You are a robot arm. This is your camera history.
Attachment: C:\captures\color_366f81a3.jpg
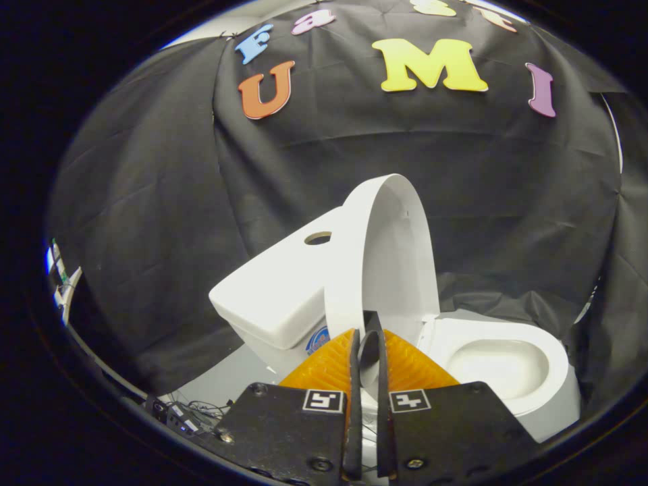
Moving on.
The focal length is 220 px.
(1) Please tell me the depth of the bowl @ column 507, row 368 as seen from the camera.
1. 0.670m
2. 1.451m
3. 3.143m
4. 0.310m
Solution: 4
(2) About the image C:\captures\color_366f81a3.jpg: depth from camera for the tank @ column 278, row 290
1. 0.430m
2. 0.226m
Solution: 2
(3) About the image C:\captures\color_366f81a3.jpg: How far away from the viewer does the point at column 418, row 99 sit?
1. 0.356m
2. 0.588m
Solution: 2
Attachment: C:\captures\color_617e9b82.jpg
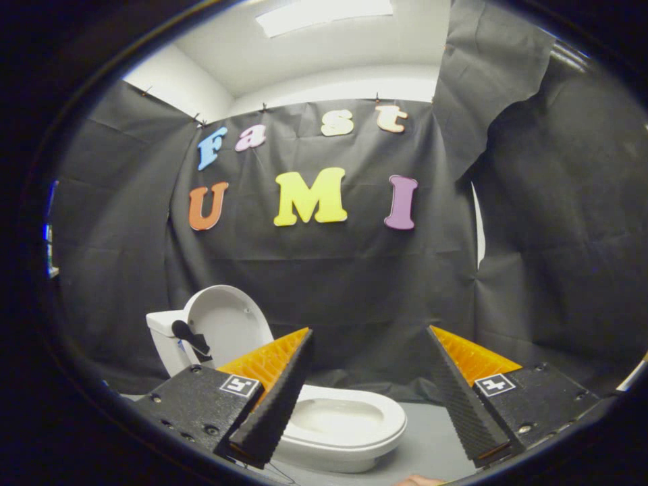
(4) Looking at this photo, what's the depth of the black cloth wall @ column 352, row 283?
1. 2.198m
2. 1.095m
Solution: 2
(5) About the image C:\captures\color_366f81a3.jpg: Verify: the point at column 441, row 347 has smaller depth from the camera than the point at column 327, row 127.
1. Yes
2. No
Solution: 1
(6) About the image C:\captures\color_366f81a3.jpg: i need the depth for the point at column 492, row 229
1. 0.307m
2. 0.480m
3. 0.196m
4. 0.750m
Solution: 4
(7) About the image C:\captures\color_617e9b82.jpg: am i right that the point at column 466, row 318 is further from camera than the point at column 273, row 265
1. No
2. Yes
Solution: 1
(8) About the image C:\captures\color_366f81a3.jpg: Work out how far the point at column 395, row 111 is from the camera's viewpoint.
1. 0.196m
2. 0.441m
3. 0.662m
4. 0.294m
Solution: 3
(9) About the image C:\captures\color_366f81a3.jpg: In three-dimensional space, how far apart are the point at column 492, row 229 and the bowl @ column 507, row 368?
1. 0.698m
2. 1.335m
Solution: 1
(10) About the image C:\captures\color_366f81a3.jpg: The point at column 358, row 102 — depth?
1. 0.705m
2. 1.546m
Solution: 1
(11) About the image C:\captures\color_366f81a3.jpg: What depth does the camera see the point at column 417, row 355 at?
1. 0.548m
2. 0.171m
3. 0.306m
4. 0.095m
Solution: 4
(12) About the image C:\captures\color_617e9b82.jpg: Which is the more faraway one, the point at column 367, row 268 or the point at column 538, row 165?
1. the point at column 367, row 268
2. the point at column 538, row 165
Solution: 1
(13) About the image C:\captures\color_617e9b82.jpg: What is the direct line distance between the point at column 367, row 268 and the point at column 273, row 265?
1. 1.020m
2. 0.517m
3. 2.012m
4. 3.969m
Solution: 2
